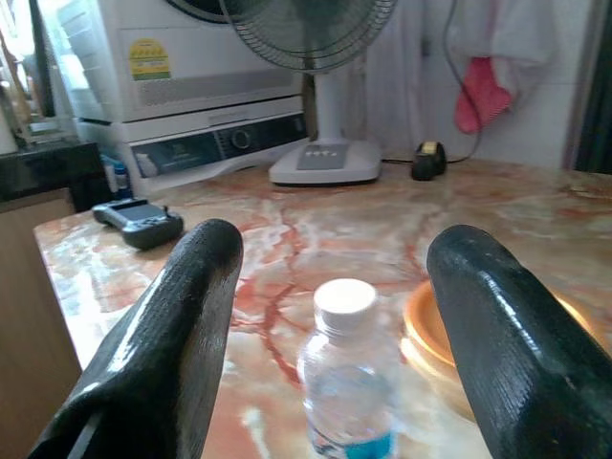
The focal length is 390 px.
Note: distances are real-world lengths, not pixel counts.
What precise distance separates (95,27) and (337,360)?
35.44 inches

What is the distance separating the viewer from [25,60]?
85.9 cm

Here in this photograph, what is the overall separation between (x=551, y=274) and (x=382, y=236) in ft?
0.655

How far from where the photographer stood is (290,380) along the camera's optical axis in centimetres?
30.1

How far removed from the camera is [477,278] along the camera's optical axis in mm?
79

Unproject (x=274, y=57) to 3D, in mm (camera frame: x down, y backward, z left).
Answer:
(-315, -730, 65)

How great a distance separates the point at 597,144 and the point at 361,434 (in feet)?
2.921

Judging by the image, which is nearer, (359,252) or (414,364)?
(414,364)

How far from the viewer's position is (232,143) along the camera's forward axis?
101.8 centimetres

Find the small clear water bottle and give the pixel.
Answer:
(350, 373)

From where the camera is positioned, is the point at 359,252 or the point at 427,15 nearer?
the point at 359,252

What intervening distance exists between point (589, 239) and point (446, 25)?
616 millimetres

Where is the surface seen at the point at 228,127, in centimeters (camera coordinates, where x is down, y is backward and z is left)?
(-25.3, -100.4, 21.1)

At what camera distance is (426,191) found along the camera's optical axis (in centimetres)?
68.7

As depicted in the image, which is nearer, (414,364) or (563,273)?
(414,364)

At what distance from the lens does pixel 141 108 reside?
867 millimetres

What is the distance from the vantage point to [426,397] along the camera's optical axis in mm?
271

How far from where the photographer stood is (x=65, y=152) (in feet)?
2.889
